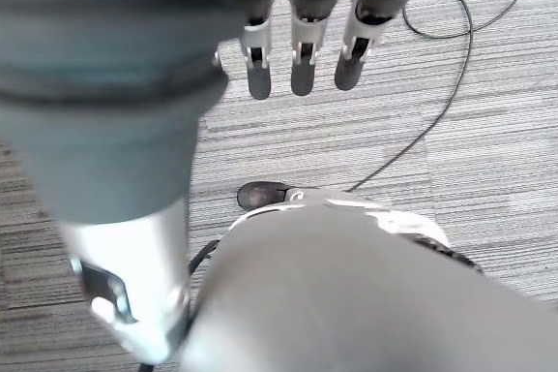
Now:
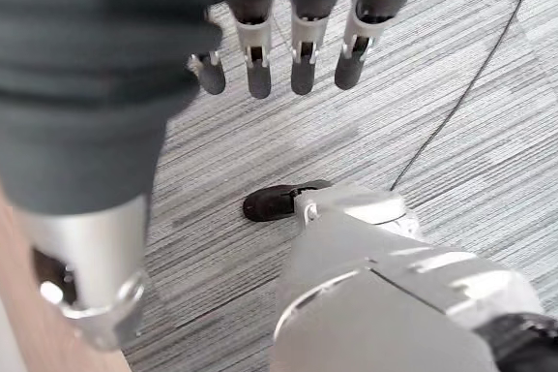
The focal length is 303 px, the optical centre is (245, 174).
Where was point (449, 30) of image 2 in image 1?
[355, 130]
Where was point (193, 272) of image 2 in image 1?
[41, 265]
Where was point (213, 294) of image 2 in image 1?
[50, 291]
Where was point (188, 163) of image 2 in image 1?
hidden
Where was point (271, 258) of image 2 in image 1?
hidden
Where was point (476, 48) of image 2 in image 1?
[374, 156]
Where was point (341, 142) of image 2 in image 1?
[220, 196]
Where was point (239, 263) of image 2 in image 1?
hidden
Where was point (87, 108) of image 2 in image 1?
on the gripper
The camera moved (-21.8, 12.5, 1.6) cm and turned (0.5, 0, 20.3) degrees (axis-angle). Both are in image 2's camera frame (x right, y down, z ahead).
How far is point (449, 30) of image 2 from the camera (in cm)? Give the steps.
Same point in image 1: (355, 130)
Lens distortion: small
Corrected for the turn = (355, 130) rotated by (-0.5, 0, -20.3) degrees = (333, 97)
Parallax in x = 333 - 449 = -116 px
Pixels from centre = 333 - 245 = 88 px
Depth = (focal length * move right - pixels from centre * move ahead) / parallax = (303 * (-21.8) - 88 * 1.6) / (-116) = (-6605.4 - 140.8) / (-116) = -6746.2 / (-116) = 58.2 cm
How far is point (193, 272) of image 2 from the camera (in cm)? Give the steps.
Same point in image 1: (41, 265)
Lens distortion: small
Corrected for the turn = (41, 265) rotated by (-0.5, 0, -20.3) degrees = (85, 333)
Parallax in x = 85 - 193 = -108 px
Pixels from centre = 85 - 245 = -160 px
Depth = (focal length * move right - pixels from centre * move ahead) / parallax = (303 * (-21.8) - (-160) * 1.6) / (-108) = (-6605.4 - (-256)) / (-108) = -6349.4 / (-108) = 58.8 cm
